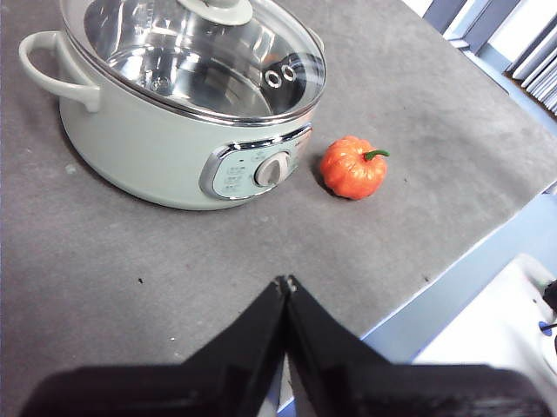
* **point <51, 115>–the pot at pixel <166, 140> distance (cm):** 19
* **measured distance point <213, 234> to point <372, 154> (cm):** 21
* **point <372, 154> camera depth (cm):** 47
* **point <224, 230> depth from viewpoint (cm):** 41
* **camera range to the pot at pixel <166, 140> (cm):** 31
* **shallower of point <122, 358> and point <213, 234>:** point <122, 358>
